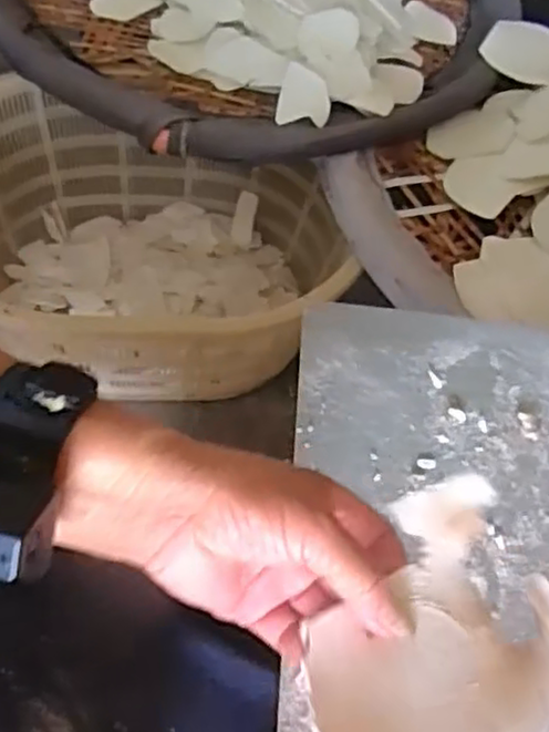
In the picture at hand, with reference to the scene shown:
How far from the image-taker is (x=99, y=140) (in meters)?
1.17

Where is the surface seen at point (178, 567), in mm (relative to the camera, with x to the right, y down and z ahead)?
(-38, 79, 317)

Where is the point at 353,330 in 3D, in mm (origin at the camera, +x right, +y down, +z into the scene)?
(56, -26, 540)

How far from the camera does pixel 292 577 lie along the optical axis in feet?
1.16

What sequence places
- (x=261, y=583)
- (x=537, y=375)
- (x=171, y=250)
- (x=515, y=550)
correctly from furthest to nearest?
1. (x=171, y=250)
2. (x=537, y=375)
3. (x=515, y=550)
4. (x=261, y=583)

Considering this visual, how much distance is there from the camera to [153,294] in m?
1.17

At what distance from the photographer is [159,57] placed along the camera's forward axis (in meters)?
1.07

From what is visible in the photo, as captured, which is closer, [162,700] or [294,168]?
[162,700]

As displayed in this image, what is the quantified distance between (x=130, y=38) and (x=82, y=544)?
978 millimetres

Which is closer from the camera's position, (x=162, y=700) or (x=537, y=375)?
(x=162, y=700)

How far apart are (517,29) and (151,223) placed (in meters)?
0.66

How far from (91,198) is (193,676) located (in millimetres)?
950

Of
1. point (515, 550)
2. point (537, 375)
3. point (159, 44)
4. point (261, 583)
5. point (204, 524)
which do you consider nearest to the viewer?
point (204, 524)

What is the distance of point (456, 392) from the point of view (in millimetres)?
512

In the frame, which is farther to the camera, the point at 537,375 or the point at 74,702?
the point at 537,375

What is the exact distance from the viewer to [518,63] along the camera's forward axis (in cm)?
107.9

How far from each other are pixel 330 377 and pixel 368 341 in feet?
0.14

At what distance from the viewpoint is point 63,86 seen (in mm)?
1018

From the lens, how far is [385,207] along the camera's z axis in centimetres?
96.6

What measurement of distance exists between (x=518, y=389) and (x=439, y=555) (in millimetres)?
204

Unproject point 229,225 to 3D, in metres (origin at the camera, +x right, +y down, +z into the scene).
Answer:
(-0.075, -0.238, 1.267)

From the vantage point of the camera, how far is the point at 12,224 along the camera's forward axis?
1208mm

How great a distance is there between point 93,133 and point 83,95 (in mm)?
154
